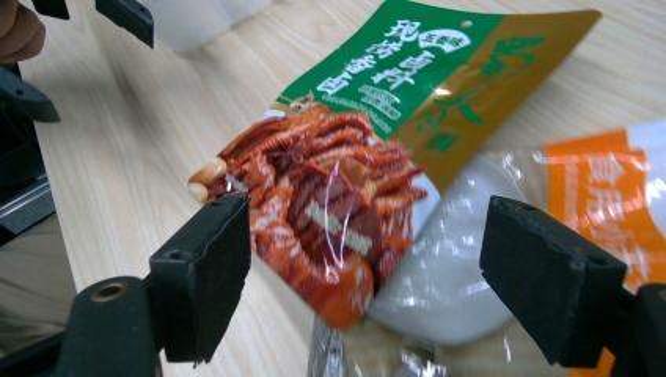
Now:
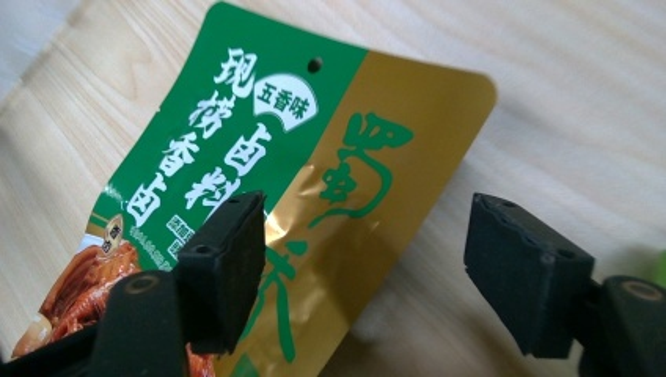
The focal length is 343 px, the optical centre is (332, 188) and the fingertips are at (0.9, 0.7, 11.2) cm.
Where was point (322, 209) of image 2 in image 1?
[481, 78]
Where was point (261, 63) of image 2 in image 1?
[423, 25]
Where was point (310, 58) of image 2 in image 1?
[462, 21]
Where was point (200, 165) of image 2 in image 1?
[380, 67]
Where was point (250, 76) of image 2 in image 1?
[415, 31]
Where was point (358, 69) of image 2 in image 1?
[499, 23]
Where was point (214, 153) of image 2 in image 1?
[389, 63]
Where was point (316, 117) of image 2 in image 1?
[470, 45]
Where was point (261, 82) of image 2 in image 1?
[424, 33]
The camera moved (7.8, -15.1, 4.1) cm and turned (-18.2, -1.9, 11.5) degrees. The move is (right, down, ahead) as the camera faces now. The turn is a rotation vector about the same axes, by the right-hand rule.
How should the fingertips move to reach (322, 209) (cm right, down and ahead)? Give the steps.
In image 1: (481, 78)
Lens distortion: small
Without the rotation = (481, 78) rotated by (18.2, 1.9, -11.5) degrees = (483, -101)
Shift in y = -101 - 209 = -310 px
Pixels from centre = -101 - 188 = -289 px
Depth = (focal length * move down - pixels from centre * move ahead) / shift = (343 * (-15.1) - (-289) * 4.1) / (-310) = (-5179.3 - (-1184.9)) / (-310) = -3994.4 / (-310) = 12.9 cm
Right of the camera = (x - centre x) * depth / focal length = (322 - 332) * 12.9 / 343 = -0.4 cm
Down from the camera = (y - centre y) * depth / focal length = (209 - 188) * 12.9 / 343 = 0.8 cm
Offset = (right, down, depth) - fingertips = (-0.4, 0.8, 12.9) - (0.9, 0.7, 11.2) = (-1.3, 0.1, 1.7) cm
Would the fingertips close on that exact spot? no
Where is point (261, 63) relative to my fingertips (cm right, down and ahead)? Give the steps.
In image 1: (423, 25)
Lens distortion: small
Without the rotation = (423, 25) rotated by (18.2, 1.9, -11.5) degrees = (404, -163)
Shift in y = -163 - 63 = -226 px
Pixels from centre = -163 - 188 = -351 px
Depth = (focal length * move down - pixels from centre * move ahead) / shift = (343 * (-15.1) - (-351) * 4.1) / (-226) = (-5179.3 - (-1439.1)) / (-226) = -3740.2 / (-226) = 16.5 cm
Right of the camera = (x - centre x) * depth / focal length = (261 - 332) * 16.5 / 343 = -3.4 cm
Down from the camera = (y - centre y) * depth / focal length = (63 - 188) * 16.5 / 343 = -6.0 cm
Offset = (right, down, depth) - fingertips = (-3.4, -6.0, 16.5) - (0.9, 0.7, 11.2) = (-4.3, -6.7, 5.3) cm
Would the fingertips close on that exact spot? no
